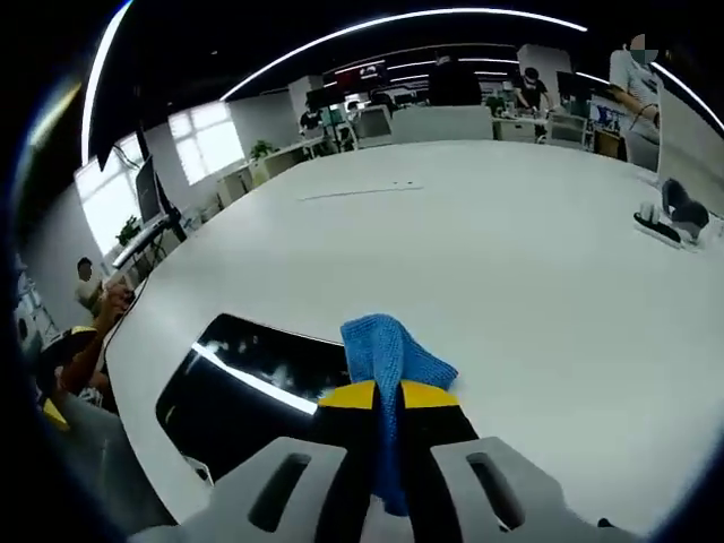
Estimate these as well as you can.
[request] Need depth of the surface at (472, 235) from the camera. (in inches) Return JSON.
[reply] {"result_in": 10.4}
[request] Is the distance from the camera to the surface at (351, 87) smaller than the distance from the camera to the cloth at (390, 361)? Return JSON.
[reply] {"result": false}
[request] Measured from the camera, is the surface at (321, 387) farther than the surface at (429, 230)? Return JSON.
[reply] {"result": false}
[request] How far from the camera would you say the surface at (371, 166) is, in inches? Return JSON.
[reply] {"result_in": 25.4}
